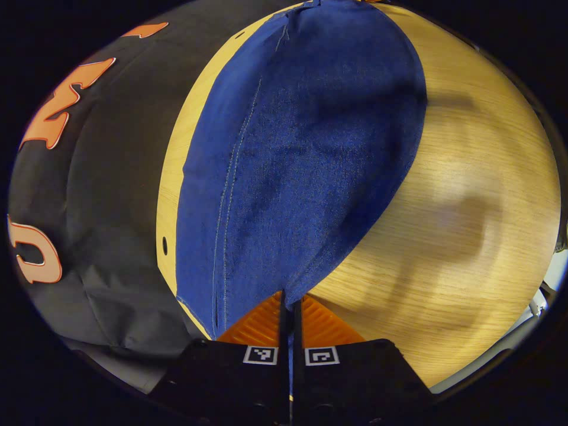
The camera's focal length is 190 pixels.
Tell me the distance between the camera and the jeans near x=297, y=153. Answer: 138 mm
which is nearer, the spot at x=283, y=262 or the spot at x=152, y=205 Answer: The spot at x=283, y=262
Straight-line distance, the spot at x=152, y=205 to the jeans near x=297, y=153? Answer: 538 mm
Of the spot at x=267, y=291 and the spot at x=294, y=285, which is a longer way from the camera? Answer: The spot at x=267, y=291
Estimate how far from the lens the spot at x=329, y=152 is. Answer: 122 mm
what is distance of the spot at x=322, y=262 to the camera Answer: 127 mm
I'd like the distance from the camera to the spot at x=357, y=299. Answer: 111 mm
